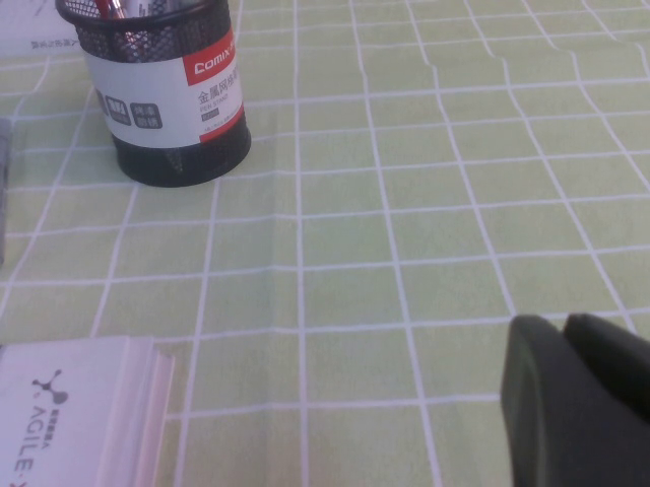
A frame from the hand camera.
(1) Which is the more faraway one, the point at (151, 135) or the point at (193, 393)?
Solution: point at (151, 135)
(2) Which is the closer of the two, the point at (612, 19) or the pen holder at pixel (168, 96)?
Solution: pen holder at pixel (168, 96)
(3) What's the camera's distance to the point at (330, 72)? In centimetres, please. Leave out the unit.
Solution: 44.1
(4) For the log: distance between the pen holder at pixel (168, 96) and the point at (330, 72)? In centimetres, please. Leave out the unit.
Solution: 16.4
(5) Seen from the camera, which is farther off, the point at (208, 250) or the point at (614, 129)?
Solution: point at (614, 129)
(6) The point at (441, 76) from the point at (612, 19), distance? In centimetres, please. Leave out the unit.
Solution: 16.5
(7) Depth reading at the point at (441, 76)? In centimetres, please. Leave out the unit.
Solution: 42.7
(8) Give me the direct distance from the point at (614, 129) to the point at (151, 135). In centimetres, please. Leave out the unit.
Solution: 27.2
